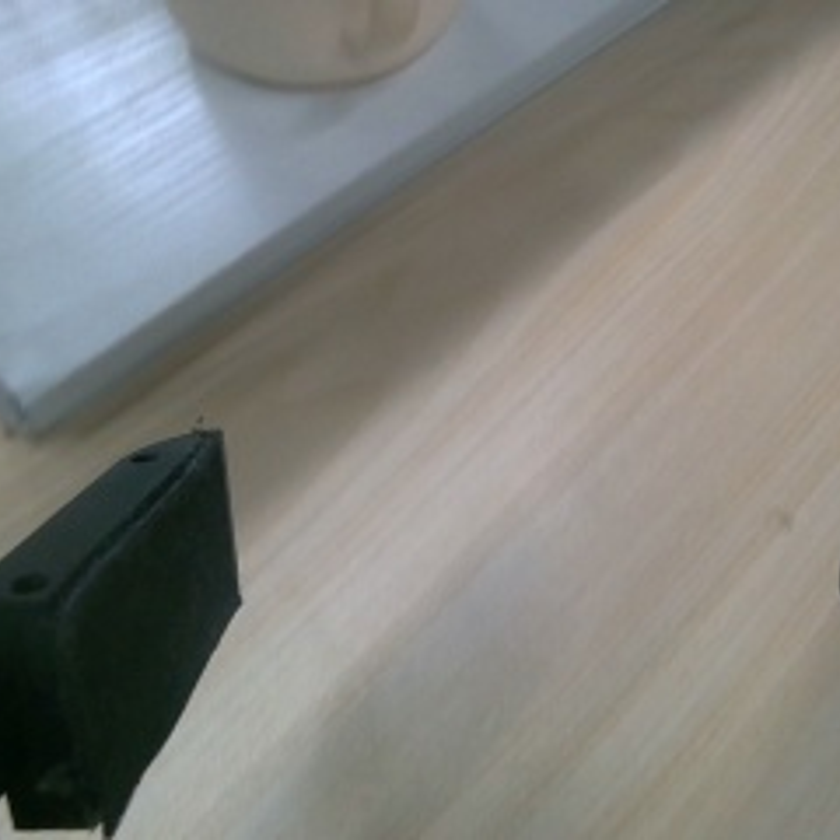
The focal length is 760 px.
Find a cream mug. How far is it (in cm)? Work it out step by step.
Position in the image: (288, 43)
Opposite edges: (190, 42), (428, 42)
Size in pixels = 428 − 190 = 238 px
Real size ≈ 6.9 cm
Depth = focal length × real size / size in pixels = 760 × 6.9 / 238 = 22.0 cm
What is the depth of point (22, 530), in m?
0.160
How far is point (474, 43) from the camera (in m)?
0.223
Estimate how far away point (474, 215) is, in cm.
20.8
